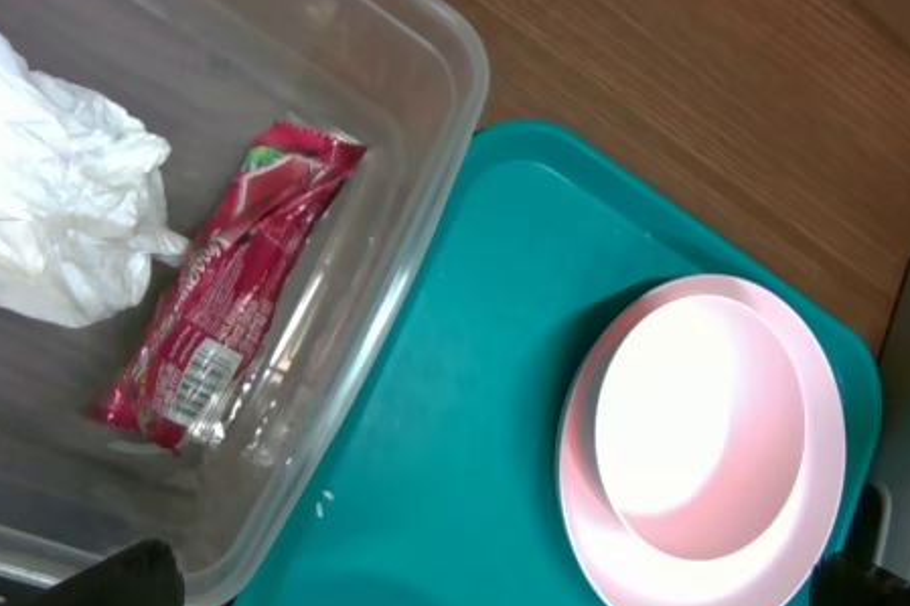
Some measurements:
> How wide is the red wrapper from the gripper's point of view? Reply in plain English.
The real width of the red wrapper is roughly 1.4 inches.
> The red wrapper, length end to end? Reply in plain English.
Measured along its longest side, the red wrapper is about 5.2 inches.
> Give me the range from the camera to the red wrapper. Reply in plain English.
Along the camera's viewing axis, the red wrapper is 9.6 inches out.
